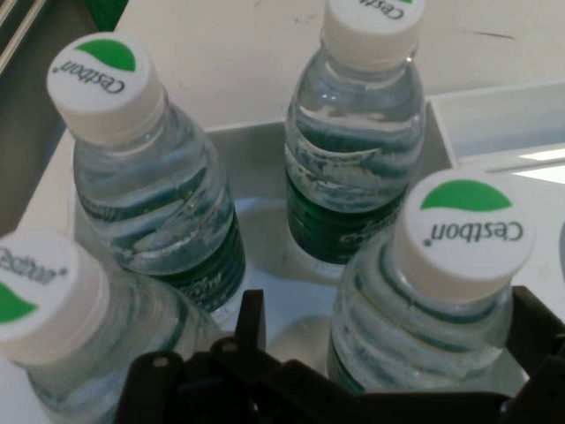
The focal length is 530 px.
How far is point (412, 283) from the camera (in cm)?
14.4
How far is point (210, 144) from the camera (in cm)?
21.1
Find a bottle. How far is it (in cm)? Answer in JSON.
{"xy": [422, 317], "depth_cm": 15.2}
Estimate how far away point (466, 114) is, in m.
0.307
